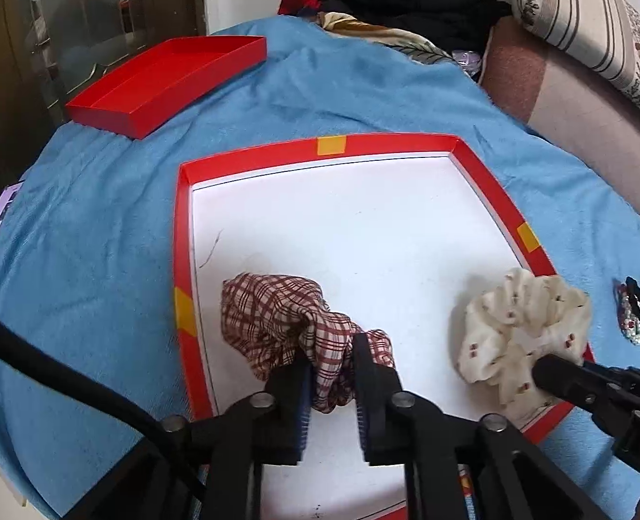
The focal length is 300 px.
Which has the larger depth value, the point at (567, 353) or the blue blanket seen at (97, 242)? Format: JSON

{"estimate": "blue blanket seen at (97, 242)"}

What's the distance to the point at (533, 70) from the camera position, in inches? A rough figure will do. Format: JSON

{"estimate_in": 14}

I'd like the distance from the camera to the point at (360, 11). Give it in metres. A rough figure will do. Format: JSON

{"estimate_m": 0.45}

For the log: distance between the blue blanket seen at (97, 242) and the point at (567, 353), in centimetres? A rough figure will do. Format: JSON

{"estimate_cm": 33}

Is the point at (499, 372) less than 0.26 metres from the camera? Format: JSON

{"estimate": true}

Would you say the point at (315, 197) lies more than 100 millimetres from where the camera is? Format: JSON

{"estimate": true}

